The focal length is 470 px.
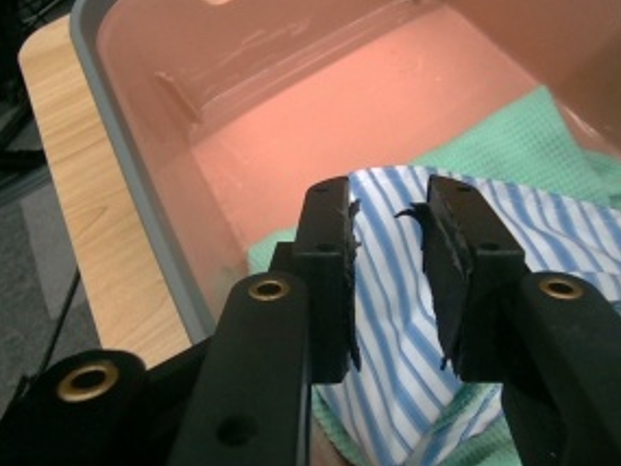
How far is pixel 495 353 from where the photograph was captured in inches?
3.17

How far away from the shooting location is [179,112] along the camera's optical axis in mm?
266

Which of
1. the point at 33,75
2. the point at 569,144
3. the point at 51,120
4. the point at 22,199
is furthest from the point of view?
the point at 22,199

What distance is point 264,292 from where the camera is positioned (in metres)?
0.077

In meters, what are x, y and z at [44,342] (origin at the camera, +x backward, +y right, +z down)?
(-1.052, -0.555, 0.231)

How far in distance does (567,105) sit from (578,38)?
1.39 inches

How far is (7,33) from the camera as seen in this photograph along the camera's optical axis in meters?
1.355

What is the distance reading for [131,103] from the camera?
200mm

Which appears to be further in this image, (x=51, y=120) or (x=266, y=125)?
(x=51, y=120)

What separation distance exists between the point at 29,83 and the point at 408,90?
25.8 cm

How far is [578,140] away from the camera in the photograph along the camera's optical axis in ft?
0.701

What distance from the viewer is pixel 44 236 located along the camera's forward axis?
1.178 m

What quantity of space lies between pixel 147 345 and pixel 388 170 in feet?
0.449

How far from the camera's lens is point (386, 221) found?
170mm

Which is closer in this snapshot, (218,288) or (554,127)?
(218,288)

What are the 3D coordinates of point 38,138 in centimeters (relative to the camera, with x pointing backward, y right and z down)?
(-131.7, -71.7, -25.2)

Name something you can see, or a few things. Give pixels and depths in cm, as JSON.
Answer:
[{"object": "striped cloth", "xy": [558, 234], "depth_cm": 17.2}]

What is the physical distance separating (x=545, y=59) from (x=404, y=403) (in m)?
0.180
